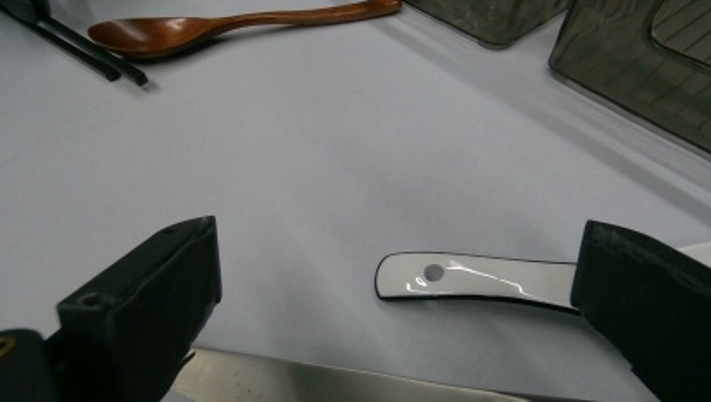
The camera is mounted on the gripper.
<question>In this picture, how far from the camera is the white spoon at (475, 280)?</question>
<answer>roughly 0.115 m</answer>
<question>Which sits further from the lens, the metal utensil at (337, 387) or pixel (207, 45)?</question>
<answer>pixel (207, 45)</answer>
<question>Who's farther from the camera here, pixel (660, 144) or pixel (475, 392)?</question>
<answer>pixel (660, 144)</answer>
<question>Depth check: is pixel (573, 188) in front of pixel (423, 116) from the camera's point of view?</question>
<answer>yes</answer>
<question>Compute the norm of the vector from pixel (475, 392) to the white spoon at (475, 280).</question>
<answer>roughly 0.031 m</answer>
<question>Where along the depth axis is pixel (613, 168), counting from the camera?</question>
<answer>roughly 0.149 m</answer>
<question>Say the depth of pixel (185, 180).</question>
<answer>roughly 0.165 m</answer>
